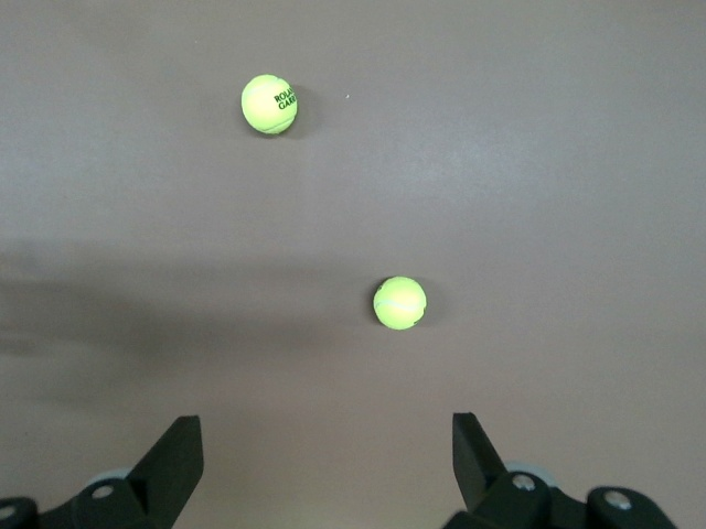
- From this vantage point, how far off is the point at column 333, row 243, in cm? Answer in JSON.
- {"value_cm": 58.4}
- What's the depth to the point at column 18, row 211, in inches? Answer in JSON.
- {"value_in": 23.3}
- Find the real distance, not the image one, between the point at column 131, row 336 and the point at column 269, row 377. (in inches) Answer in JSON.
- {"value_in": 8.2}
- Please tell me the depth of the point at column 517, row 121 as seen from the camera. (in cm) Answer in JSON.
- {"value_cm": 55.3}
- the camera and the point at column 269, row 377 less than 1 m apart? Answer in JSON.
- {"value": true}
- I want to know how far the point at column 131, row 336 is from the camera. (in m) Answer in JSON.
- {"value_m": 0.611}
